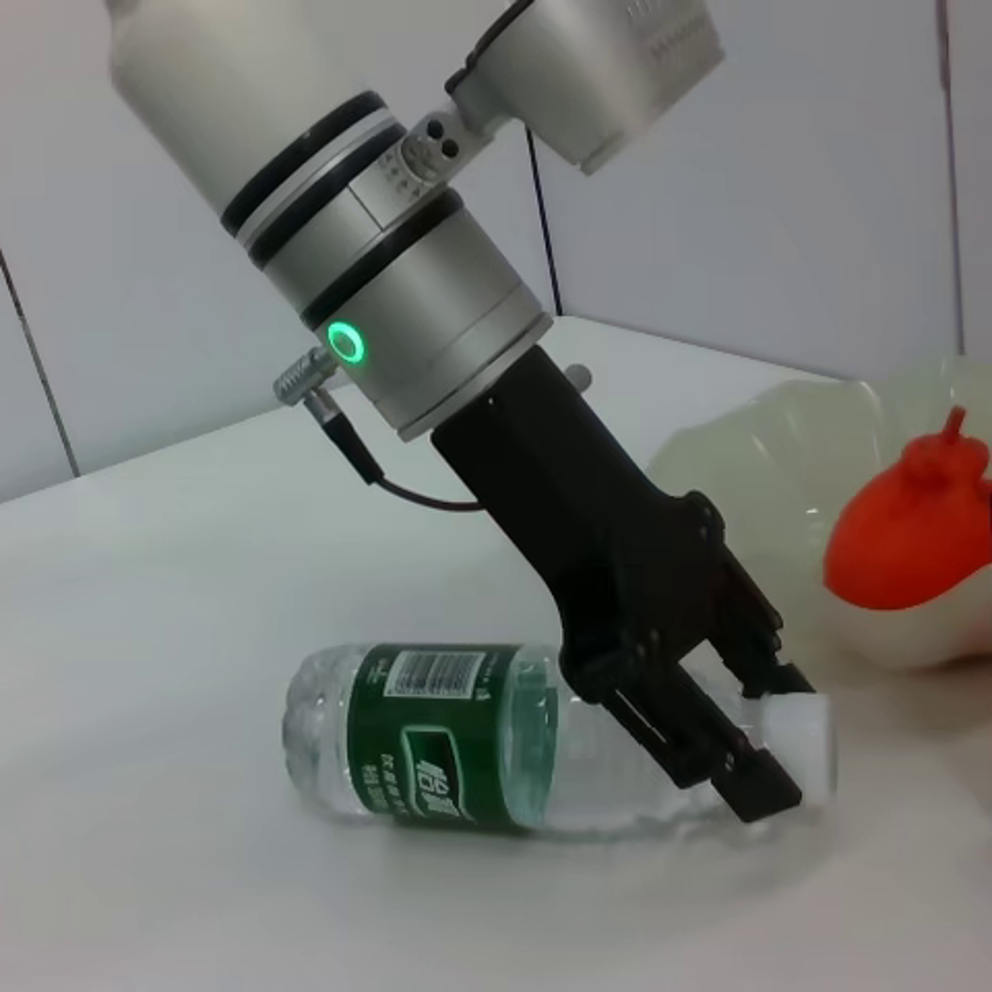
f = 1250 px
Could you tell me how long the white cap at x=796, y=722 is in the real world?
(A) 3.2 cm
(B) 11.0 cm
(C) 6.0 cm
A
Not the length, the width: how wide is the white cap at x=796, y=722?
1.8 cm
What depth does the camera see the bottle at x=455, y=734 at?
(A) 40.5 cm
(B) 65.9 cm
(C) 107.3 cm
A
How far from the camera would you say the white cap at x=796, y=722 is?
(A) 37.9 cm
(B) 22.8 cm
A
